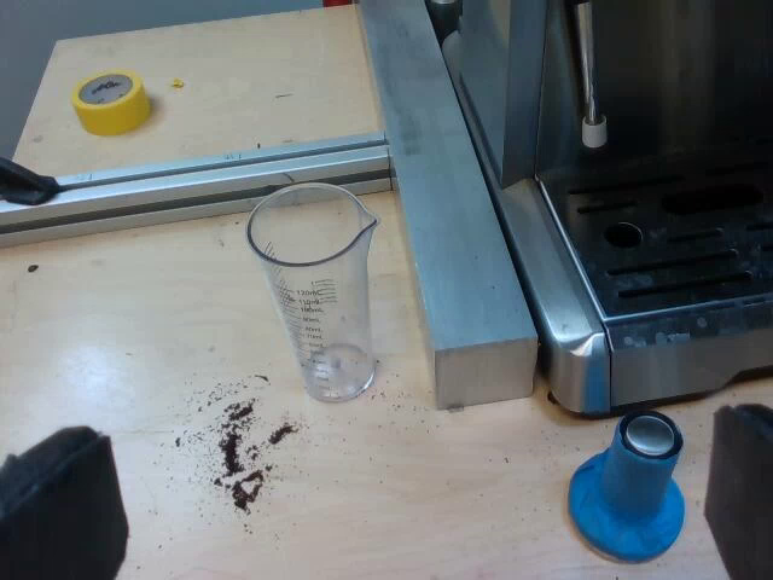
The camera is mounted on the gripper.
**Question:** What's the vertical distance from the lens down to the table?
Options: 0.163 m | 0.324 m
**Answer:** 0.324 m

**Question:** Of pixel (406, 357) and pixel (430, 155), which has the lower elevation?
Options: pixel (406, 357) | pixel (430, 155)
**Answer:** pixel (406, 357)

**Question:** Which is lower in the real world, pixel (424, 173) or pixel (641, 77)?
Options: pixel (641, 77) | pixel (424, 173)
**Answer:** pixel (424, 173)

